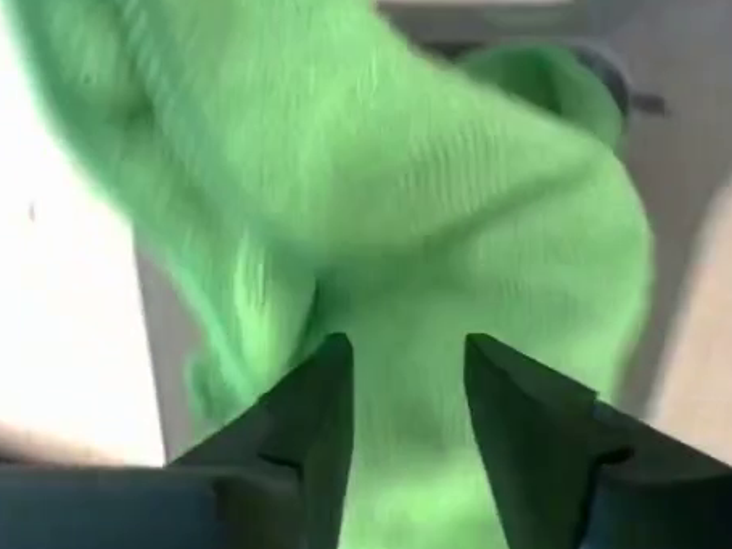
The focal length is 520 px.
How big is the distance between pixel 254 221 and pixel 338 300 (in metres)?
0.029

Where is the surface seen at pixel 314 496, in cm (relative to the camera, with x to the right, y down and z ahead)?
(-0.6, 2.8, 6.5)

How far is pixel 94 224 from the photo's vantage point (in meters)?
0.218

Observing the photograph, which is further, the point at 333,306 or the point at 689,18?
the point at 689,18

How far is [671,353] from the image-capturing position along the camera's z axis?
19.6 centimetres

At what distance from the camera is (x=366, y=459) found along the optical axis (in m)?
0.135

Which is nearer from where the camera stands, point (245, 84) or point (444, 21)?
point (245, 84)

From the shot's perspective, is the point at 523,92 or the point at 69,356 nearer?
the point at 523,92

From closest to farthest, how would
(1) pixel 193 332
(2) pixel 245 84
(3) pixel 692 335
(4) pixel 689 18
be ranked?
1. (2) pixel 245 84
2. (4) pixel 689 18
3. (3) pixel 692 335
4. (1) pixel 193 332

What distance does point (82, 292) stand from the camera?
0.231 m

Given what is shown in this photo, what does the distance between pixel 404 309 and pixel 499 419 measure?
51mm

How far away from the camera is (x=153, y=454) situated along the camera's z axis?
0.855 ft

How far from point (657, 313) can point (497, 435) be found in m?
0.134

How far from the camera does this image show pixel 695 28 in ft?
0.520

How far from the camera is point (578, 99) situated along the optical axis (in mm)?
158

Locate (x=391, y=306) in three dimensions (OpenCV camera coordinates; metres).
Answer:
(0.007, 0.008, 0.134)

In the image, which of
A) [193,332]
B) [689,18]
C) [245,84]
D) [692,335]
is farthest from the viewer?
[193,332]

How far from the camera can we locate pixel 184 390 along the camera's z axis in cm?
24.1

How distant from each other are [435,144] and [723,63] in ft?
0.351

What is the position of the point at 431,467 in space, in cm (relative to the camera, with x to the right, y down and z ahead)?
(1.7, 5.0, 13.5)

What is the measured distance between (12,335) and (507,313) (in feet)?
0.779

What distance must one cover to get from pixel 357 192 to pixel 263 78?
3.3 cm

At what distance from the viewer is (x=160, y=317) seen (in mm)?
230
